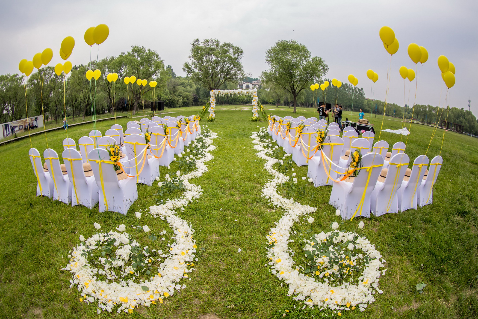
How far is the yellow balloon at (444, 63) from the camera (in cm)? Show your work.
Edge pixels: (443, 55), (443, 72)
Actual size ≈ 35.0 cm
Size in pixels = 72 - 55 = 17 px
Focal length ≈ 230 px
Depth = focal length * actual size / size in pixels = 230 * 35.0 / 17 = 473.5 cm
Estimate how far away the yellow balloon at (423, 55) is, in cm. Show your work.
Edge pixels: (422, 46), (422, 63)
Actual size ≈ 36.8 cm
Size in pixels = 63 - 46 = 17 px
Depth = focal length * actual size / size in pixels = 230 * 36.8 / 17 = 497.9 cm
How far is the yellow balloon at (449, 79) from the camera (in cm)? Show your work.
Edge pixels: (445, 72), (453, 85)
Actual size ≈ 30.4 cm
Size in pixels = sqrt((453 - 445)^2 + (85 - 72)^2) = 15 px
Depth = focal length * actual size / size in pixels = 230 * 30.4 / 15 = 466.1 cm
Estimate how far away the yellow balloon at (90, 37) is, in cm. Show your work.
Edge pixels: (90, 27), (90, 46)
Actual size ≈ 38.1 cm
Size in pixels = 46 - 27 = 19 px
Depth = focal length * actual size / size in pixels = 230 * 38.1 / 19 = 461.2 cm
